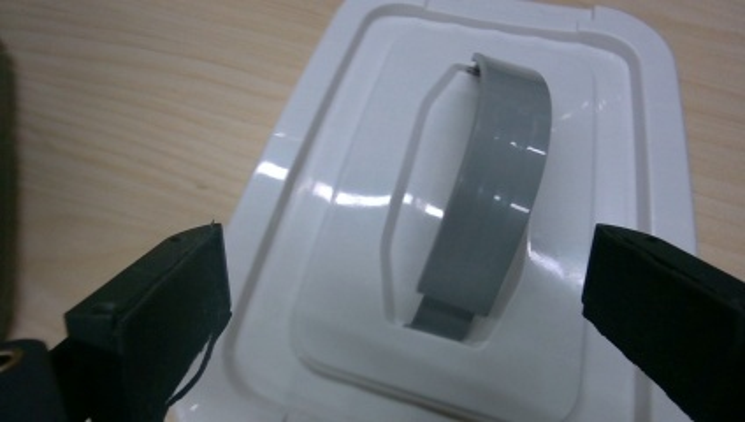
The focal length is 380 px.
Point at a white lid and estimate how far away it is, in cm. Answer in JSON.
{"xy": [352, 150], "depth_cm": 17.4}
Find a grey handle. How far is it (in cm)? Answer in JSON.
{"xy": [492, 176], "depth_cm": 11.5}
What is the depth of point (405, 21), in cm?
20.6
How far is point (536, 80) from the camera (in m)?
0.138
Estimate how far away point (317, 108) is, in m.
0.180
